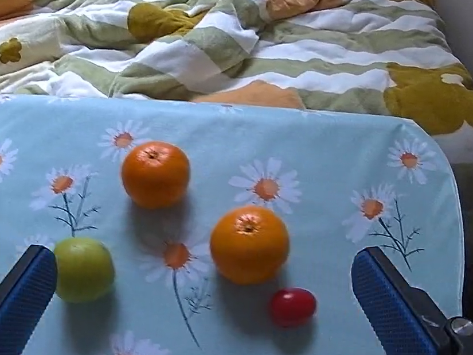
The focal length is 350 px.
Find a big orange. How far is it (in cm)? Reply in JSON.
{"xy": [250, 242], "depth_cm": 23.0}
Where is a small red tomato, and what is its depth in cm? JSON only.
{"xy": [291, 307], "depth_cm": 22.4}
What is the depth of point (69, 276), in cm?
22.2
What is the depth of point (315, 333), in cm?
23.0
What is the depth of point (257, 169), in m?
0.318
